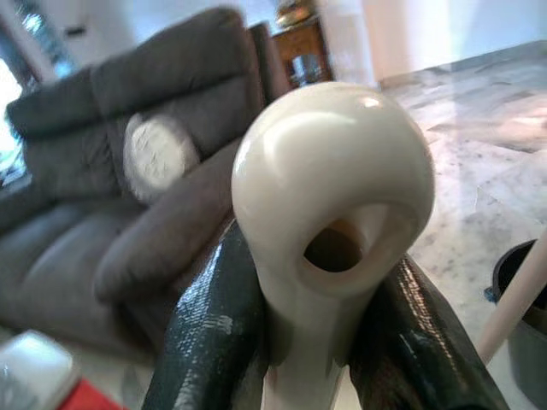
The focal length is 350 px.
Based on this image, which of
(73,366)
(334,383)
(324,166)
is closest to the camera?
(324,166)

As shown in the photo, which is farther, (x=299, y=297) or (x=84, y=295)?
(x=84, y=295)

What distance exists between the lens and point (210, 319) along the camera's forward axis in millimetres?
58

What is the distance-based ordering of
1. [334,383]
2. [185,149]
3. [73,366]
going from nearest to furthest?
[334,383], [73,366], [185,149]

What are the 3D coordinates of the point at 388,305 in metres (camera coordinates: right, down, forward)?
(0.021, 0.019, 0.064)

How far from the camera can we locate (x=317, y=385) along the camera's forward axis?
0.082 metres

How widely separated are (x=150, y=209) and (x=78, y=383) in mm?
415

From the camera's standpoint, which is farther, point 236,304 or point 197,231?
point 197,231

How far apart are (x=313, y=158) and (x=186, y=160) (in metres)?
1.039

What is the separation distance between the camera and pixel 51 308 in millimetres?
933

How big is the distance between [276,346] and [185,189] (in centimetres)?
85.6

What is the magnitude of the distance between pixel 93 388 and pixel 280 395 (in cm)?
69.3

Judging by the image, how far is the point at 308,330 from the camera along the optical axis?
6.3 cm

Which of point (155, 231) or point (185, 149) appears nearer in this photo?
point (155, 231)

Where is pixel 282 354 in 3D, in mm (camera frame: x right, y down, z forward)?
(1, 31, 72)

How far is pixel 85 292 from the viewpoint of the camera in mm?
869

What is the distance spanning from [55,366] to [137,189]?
63.2cm

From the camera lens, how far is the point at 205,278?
65 mm

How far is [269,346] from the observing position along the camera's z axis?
7.1 centimetres

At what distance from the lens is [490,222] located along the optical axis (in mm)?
1184

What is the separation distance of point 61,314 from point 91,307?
0.434ft

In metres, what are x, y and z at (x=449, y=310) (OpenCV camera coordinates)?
(0.032, 0.020, 0.064)

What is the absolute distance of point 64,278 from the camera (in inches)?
36.51
